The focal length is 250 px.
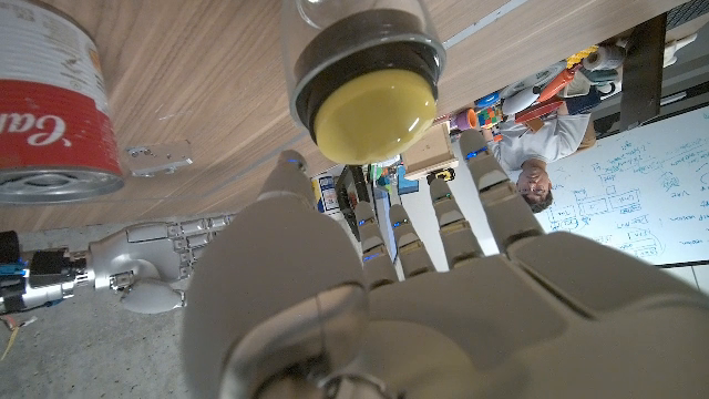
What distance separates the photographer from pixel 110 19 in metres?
0.171

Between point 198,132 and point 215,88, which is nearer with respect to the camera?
point 215,88

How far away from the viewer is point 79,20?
0.167 m

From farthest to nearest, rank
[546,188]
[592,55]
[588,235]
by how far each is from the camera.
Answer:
[588,235] → [546,188] → [592,55]

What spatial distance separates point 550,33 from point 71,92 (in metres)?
0.522

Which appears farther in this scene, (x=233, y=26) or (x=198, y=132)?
(x=198, y=132)

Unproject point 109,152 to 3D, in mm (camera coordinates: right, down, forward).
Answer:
(-167, -37, 166)

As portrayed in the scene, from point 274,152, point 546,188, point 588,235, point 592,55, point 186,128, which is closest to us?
point 186,128

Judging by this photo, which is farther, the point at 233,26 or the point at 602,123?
the point at 602,123

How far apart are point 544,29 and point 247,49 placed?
386mm

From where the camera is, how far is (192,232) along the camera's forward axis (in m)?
0.389

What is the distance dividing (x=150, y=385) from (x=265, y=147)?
68.5 centimetres

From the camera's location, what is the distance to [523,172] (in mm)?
1469

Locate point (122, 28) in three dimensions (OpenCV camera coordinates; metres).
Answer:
(-0.170, -0.123, 0.179)

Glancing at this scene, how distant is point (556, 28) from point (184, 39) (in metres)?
0.456

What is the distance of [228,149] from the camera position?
0.420 metres

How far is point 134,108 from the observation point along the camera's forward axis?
26.1 cm

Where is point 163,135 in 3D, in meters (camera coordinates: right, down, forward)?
(-0.257, -0.093, 0.328)

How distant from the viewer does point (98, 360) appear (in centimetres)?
57.9

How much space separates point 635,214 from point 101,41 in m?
2.233

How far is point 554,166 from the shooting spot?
161.6cm

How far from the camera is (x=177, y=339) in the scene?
729 millimetres
